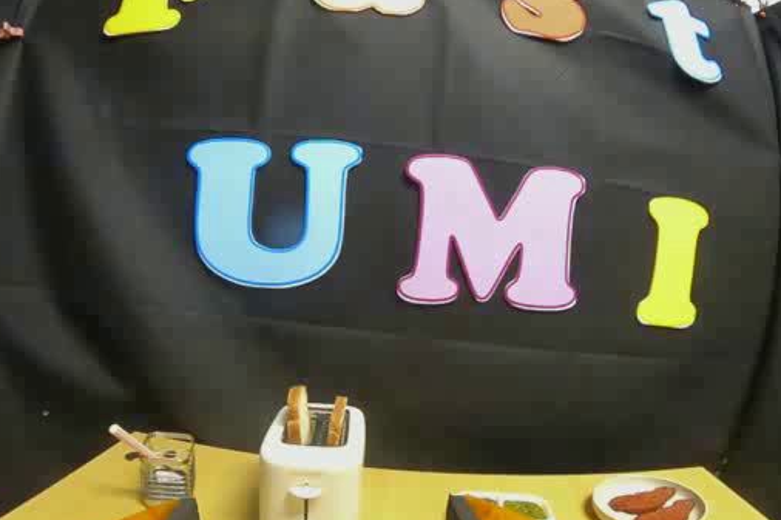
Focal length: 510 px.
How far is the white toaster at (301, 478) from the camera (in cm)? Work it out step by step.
Actual size ≈ 11.3 cm
Opposite edges: (260, 478), (361, 480)
Apparent size = √((361 − 260)² + (480 − 478)²) = 101 px
Depth = focal length × actual size / apparent size = 510 × 11.3 / 101 = 57.1 cm
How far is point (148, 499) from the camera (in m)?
0.620
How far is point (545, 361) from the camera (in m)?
0.897
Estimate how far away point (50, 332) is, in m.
0.872
